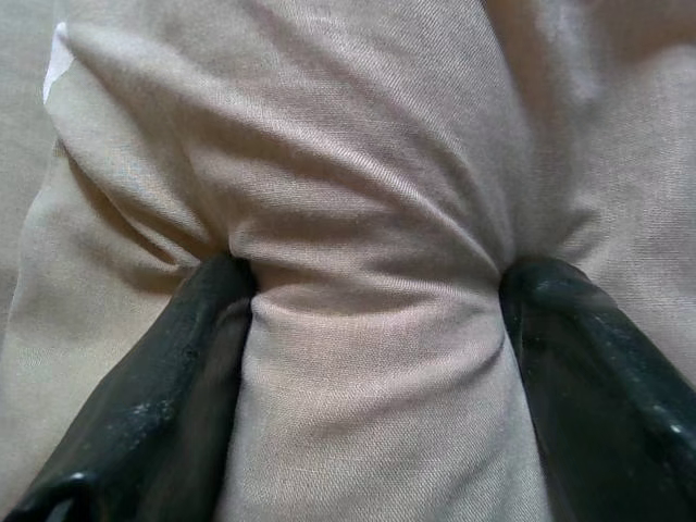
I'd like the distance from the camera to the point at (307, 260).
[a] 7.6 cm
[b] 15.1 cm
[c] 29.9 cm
a
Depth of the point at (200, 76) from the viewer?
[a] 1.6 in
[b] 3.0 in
b
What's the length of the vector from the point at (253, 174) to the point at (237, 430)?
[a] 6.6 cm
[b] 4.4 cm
b
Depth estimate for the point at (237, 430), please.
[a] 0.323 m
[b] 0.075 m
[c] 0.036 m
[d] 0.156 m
b
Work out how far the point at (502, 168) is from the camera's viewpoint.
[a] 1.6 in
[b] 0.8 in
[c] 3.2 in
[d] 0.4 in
c
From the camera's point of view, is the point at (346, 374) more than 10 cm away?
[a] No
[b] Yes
a
